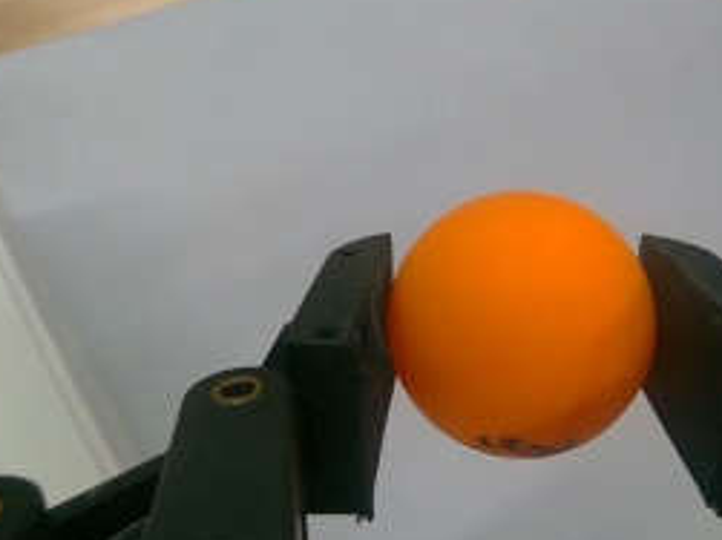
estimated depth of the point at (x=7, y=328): 9.6 in
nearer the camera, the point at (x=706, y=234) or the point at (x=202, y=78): the point at (x=706, y=234)
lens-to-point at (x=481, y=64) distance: 13.3 in
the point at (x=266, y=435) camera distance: 2.6 in
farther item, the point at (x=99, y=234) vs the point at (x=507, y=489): the point at (x=99, y=234)
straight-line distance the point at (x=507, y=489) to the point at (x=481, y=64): 9.0 in
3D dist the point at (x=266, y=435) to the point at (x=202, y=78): 11.4 in
